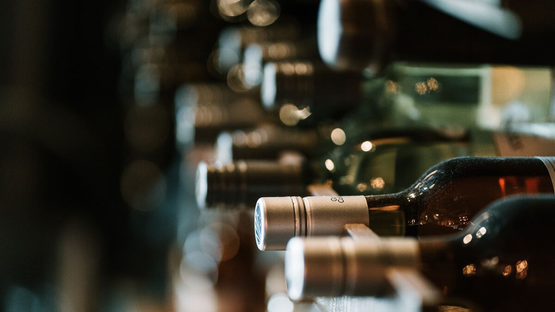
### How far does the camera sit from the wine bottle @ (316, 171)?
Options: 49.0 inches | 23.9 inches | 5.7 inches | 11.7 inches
23.9 inches

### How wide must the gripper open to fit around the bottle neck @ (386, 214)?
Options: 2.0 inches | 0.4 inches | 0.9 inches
0.9 inches

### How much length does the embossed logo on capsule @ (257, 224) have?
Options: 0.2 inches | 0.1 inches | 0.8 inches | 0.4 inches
0.8 inches

